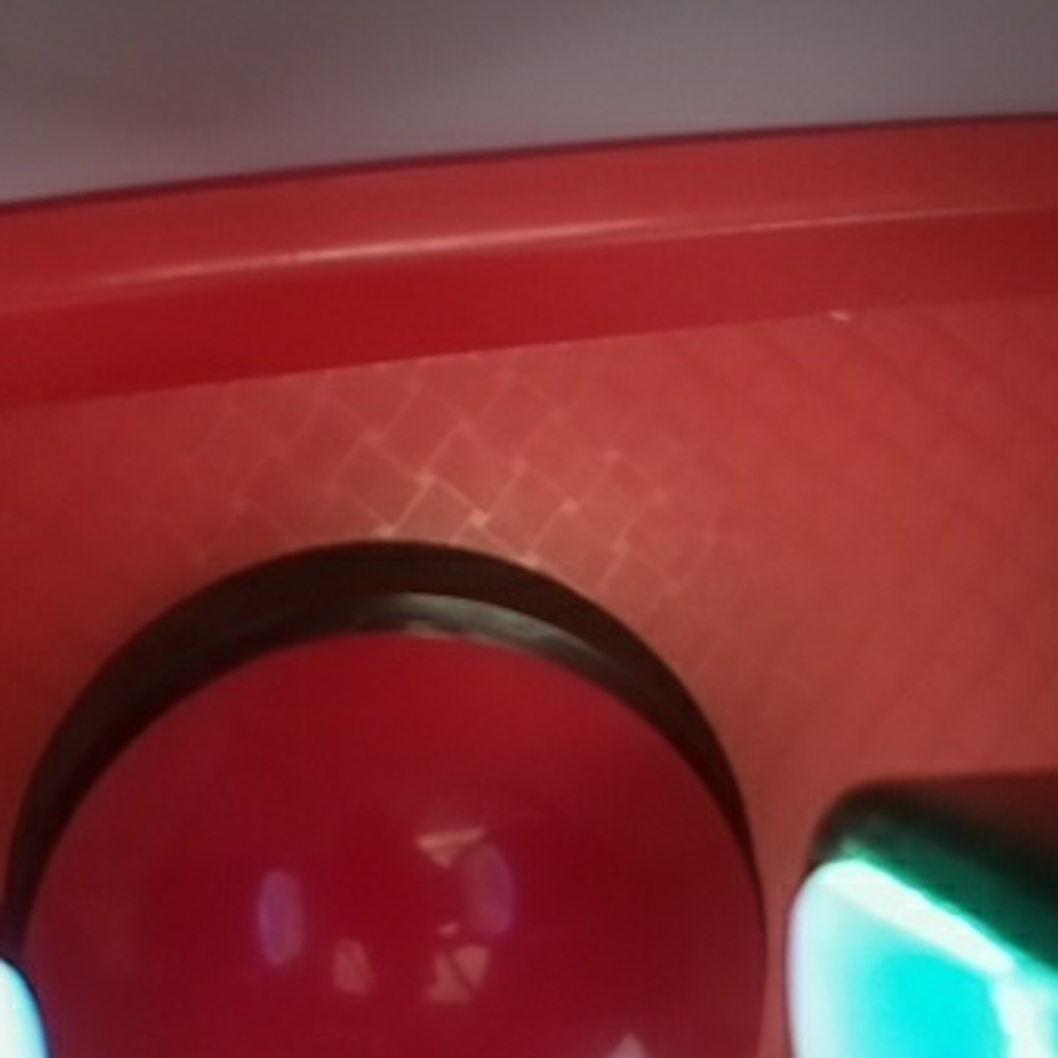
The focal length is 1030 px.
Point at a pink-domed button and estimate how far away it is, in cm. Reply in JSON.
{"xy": [398, 941], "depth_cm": 9.1}
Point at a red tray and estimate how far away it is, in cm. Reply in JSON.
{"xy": [975, 439], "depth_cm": 13.1}
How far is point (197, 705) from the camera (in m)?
0.091
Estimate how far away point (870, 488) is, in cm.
13.0
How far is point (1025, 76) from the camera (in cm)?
10.9
